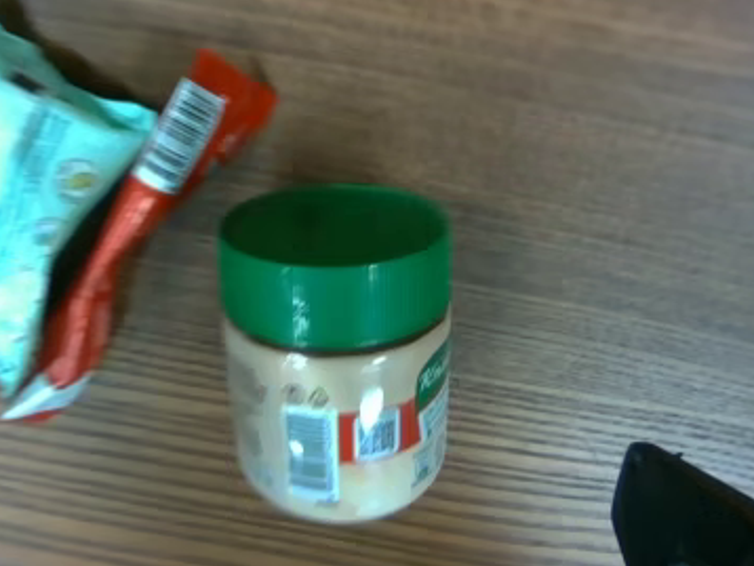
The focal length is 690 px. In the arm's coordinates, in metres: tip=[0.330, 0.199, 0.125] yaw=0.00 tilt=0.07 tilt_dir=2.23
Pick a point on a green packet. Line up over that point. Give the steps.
Green packet: pixel (5, 148)
Spot straight below the gripper: (301, 245)
Offset right in the image ≈ -0.082 m
Offset up in the image ≈ 0.018 m
Image right, in the arm's axes = (cos(yaw), sin(yaw)) = (cos(0.00), sin(0.00)) = (1.000, 0.000)
Image up, in the arm's axes = (-sin(yaw), cos(yaw)) = (0.000, 1.000)
Move = offset right × image right + offset up × image up = -0.082 × (1.000, 0.000) + 0.018 × (0.000, 1.000) = (-0.082, 0.018) m
New position = tip + move = (0.330, 0.199) + (-0.082, 0.018) = (0.248, 0.217) m
Length of the move = √((-0.082)² + 0.018²) = 0.084 m
Lined up already (within 0.02 m)? 0.084 ≥ 0.02, so no
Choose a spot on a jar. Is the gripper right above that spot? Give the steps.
Jar: pixel (331, 249)
Spot straight below the gripper: (301, 245)
Offset right in the image ≈ 0.008 m
Offset up in the image ≈ -0.001 m
Image right, in the arm's axes = (cos(yaw), sin(yaw)) = (cos(0.00), sin(0.00)) = (1.000, 0.000)
Image up, in the arm's axes = (-sin(yaw), cos(yaw)) = (0.000, 1.000)
Move = offset right × image right + offset up × image up = 0.008 × (1.000, 0.000) + (-0.001) × (0.000, 1.000) = (0.008, -0.001) m
New position = tip + move = (0.330, 0.199) + (0.008, -0.001) = (0.338, 0.198) m
Length of the move = √(0.008² + (-0.001)²) = 0.008 m
Lined up (within 0.02 m)? 0.008 < 0.02, so yes
